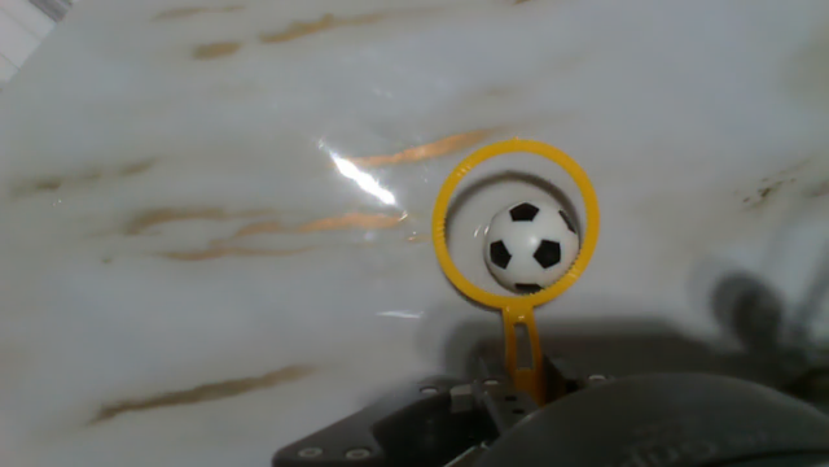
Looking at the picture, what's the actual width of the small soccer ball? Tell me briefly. Looks like 3.6cm.
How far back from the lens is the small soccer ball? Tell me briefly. About 20.8cm.
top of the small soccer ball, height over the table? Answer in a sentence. Its top is 3.4cm up.
